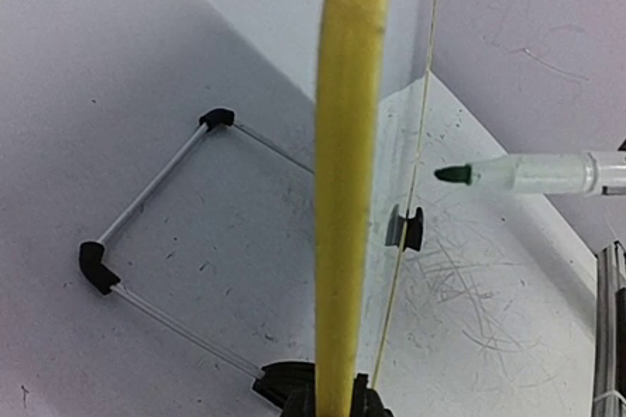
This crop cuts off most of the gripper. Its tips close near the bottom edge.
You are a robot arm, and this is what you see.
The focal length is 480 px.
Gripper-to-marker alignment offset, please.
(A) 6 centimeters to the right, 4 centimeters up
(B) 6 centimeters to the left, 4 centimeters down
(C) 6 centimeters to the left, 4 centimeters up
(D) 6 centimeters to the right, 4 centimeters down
A
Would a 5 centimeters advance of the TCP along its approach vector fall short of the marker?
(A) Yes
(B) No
B
